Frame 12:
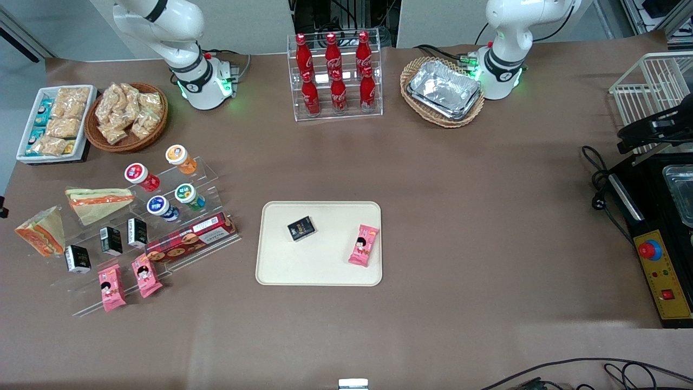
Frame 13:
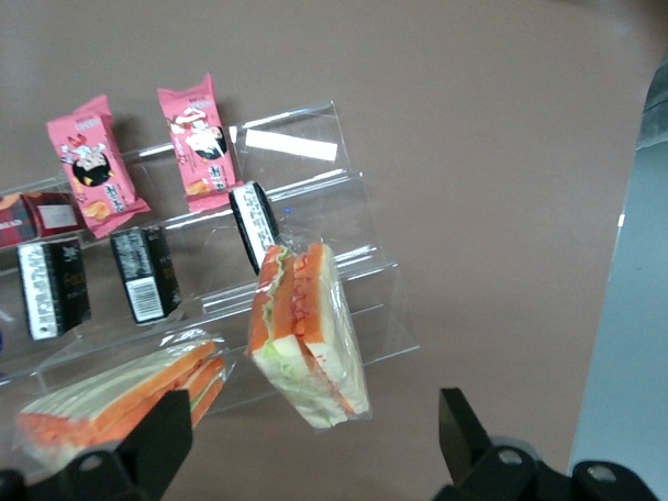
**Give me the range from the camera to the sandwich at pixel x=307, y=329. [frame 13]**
0.234 m.

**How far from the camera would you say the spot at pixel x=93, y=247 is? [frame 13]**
0.454 m.

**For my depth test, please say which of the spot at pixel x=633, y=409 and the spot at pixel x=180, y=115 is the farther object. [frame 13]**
The spot at pixel x=633, y=409.

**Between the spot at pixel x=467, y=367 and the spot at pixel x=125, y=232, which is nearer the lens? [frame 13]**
The spot at pixel x=125, y=232.

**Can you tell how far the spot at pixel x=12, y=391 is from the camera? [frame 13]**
0.451 m.

